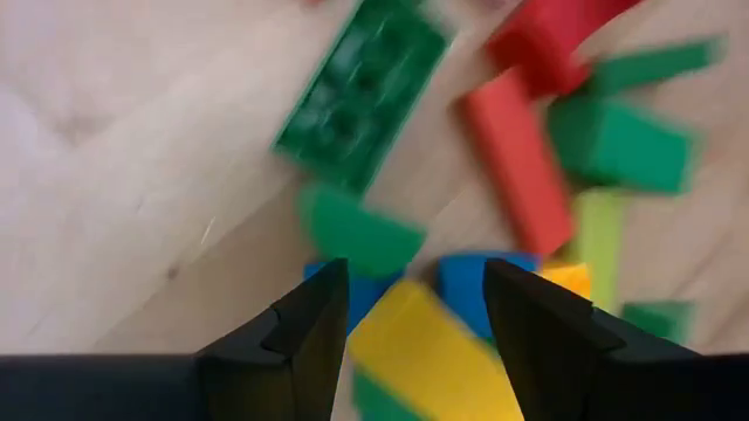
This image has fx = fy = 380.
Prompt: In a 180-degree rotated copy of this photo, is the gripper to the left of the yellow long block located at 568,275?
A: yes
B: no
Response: B

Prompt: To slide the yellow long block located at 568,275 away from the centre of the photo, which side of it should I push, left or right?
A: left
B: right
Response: A

